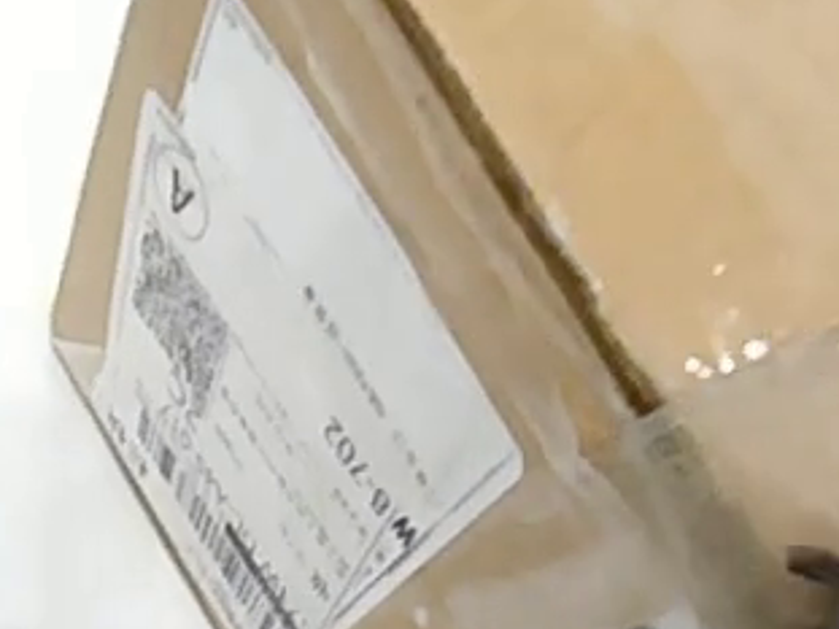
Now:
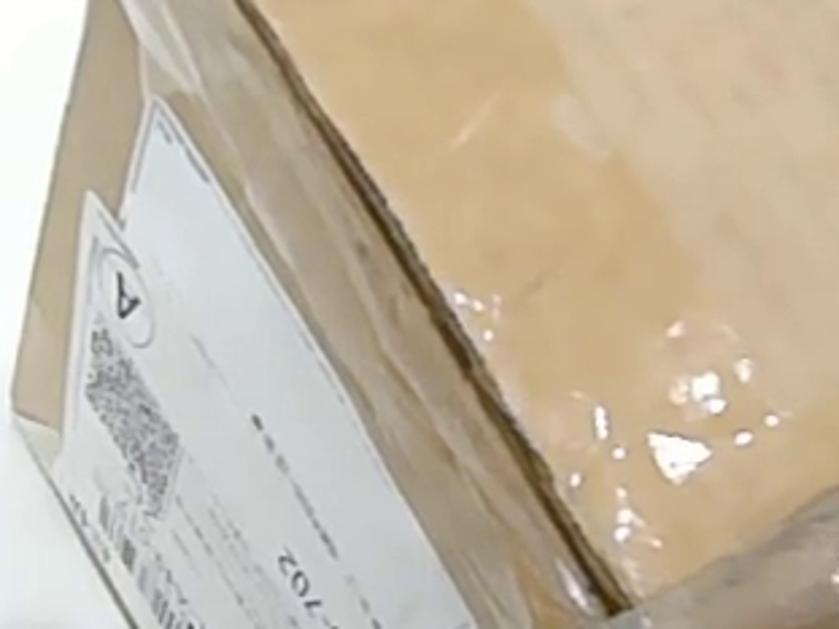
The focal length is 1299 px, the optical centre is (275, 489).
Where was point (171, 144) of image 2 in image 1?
[235, 29]
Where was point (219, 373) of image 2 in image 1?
[273, 253]
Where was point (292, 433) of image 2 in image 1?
[345, 298]
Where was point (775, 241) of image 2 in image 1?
[792, 110]
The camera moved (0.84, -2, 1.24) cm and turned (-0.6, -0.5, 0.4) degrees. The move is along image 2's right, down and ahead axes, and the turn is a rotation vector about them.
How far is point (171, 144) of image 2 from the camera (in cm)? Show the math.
In image 1: (235, 29)
Lens distortion: small
Corrected for the turn = (235, 29) rotated by (0.6, 0.5, -0.4) degrees = (243, 14)
Parallax in y = 14 - 144 = -130 px
Pixels from centre = 14 - 489 = -475 px
Depth = (focal length × move down - pixels from centre × move ahead) / parallax = (1299 × (-2) - (-475) × 1.24) / (-130) = (-2598 - (-589)) / (-130) = -2009 / (-130) = 15.5 cm
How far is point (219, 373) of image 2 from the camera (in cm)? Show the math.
In image 1: (273, 253)
Lens distortion: small
Corrected for the turn = (273, 253) rotated by (0.6, 0.5, -0.4) degrees = (283, 239)
Parallax in y = 239 - 373 = -134 px
Pixels from centre = 239 - 489 = -250 px
Depth = (focal length × move down - pixels from centre × move ahead) / parallax = (1299 × (-2) - (-250) × 1.24) / (-134) = (-2598 - (-310)) / (-134) = -2288 / (-134) = 17.1 cm
